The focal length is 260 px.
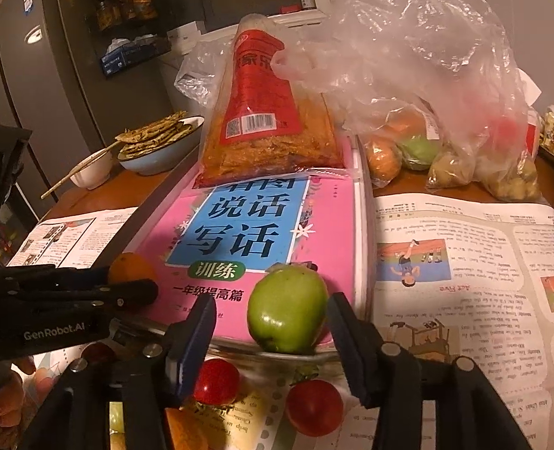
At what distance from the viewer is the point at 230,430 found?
0.114 metres

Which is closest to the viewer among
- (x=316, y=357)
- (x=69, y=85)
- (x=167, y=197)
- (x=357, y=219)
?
(x=316, y=357)

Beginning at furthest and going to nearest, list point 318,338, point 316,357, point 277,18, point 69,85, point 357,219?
point 277,18 > point 69,85 > point 357,219 > point 318,338 > point 316,357

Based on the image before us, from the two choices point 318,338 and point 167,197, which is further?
point 167,197

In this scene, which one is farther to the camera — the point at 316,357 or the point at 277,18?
the point at 277,18

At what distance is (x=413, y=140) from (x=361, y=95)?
73 mm

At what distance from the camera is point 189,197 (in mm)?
308

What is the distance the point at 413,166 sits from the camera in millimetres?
261

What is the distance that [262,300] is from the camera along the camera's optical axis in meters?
0.130

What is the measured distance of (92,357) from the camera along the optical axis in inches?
5.29

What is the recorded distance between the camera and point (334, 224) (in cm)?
21.9

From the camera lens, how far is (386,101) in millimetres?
229

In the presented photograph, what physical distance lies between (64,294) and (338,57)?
1.002 ft

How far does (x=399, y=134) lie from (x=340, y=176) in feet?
0.261

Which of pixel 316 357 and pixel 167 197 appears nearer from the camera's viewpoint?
pixel 316 357

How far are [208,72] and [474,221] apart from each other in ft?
1.554

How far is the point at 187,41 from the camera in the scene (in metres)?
1.051

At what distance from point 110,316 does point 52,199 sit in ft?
4.557

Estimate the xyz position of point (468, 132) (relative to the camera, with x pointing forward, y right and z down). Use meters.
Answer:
(0.196, 0.188, -0.091)

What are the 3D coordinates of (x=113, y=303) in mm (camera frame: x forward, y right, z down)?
(132, -99, 47)

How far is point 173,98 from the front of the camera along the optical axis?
1.238 m

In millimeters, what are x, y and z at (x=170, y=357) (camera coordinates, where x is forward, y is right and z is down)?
(71, -34, 42)

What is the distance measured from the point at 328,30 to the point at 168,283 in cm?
30.5
